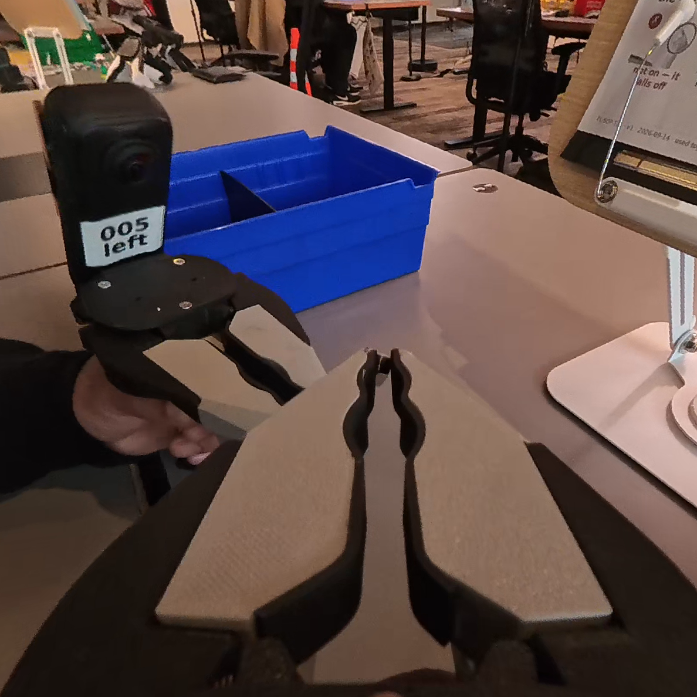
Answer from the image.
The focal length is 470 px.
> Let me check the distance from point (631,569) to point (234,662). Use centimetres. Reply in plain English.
Going straight from point (631,569) to point (234,662) covers 5.7 cm.
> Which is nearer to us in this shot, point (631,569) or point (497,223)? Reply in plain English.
Of point (631,569) and point (497,223), the lower depth value goes to point (631,569).
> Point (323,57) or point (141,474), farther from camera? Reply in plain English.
In this photo, of point (323,57) and point (141,474), the more distant one is point (323,57).
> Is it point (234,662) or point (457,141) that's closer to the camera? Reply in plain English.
The nearer to the camera, of point (234,662) and point (457,141), is point (234,662).
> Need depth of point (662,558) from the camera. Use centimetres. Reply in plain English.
Looking through the camera, point (662,558) is about 6.5 cm away.
